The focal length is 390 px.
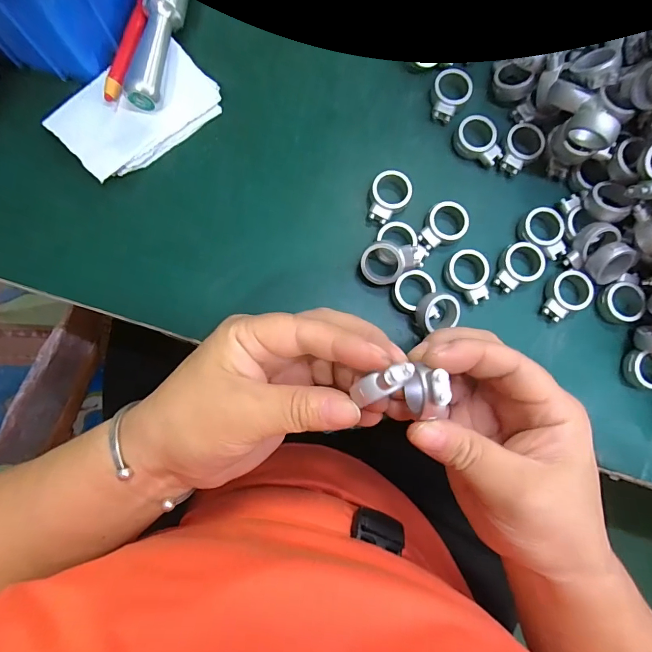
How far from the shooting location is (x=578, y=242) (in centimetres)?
24.6

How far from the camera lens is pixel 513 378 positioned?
0.17m

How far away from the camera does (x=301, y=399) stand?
0.17 meters

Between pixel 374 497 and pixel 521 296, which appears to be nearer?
pixel 521 296

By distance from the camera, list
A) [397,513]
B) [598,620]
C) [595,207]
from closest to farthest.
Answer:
[598,620]
[595,207]
[397,513]

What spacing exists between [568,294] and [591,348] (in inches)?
1.51

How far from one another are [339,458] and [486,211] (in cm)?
22.9

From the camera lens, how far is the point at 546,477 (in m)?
0.17

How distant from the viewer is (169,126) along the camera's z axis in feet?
0.81

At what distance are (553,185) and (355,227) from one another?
0.14 meters

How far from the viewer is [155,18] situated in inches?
9.29

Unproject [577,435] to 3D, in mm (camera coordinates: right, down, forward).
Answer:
(113, 49, 175)

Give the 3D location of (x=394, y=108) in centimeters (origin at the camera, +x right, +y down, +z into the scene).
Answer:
(4.7, -14.9, 26.7)

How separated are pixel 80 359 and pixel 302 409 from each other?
37.9 centimetres

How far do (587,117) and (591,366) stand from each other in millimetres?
149

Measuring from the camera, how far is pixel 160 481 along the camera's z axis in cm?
18.7

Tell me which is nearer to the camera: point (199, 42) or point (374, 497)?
point (199, 42)

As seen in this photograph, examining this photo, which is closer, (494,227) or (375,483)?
(494,227)

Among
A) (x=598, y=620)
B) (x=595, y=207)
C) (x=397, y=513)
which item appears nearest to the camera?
(x=598, y=620)

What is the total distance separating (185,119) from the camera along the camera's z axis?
0.25 meters

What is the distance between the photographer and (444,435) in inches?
6.93

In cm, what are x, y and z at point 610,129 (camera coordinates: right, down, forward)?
(15.7, -10.9, 21.6)

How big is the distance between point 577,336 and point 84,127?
337 mm
